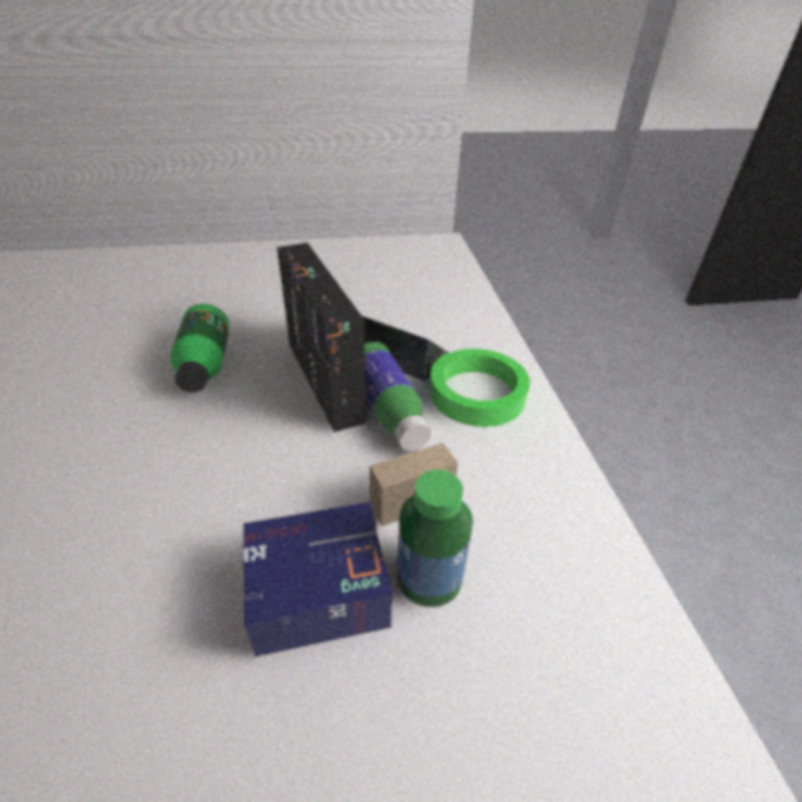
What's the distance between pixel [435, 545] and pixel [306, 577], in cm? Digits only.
8.7

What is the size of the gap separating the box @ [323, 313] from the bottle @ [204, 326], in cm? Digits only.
6.4

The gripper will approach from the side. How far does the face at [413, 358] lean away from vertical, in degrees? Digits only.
0

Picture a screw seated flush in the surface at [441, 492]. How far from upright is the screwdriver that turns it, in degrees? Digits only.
0

